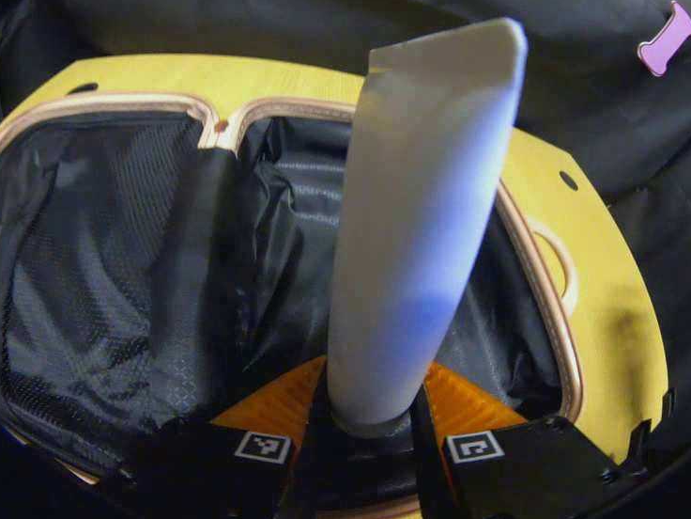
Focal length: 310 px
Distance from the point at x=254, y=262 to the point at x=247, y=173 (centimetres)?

Approximately 7.4 cm

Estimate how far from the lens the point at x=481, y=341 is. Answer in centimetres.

Approximately 19.8 cm

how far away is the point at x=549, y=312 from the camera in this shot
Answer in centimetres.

Approximately 16.0 cm

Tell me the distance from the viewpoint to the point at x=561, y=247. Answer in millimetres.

Approximately 309 mm

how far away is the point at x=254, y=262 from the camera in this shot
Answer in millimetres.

Approximately 180 mm

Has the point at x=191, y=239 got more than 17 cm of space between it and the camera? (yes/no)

No

